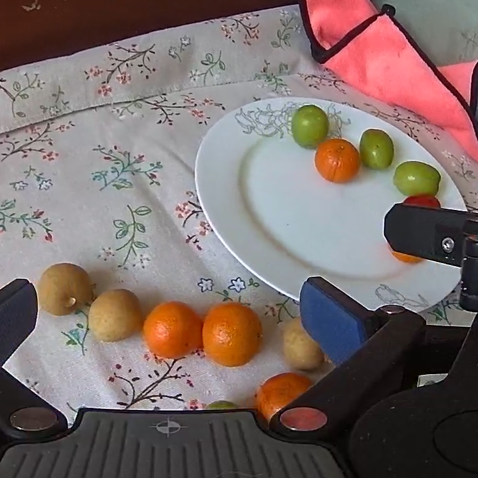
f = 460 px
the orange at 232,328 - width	2.9 centimeters
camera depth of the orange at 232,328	21.1 centimeters
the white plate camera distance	28.9 centimeters
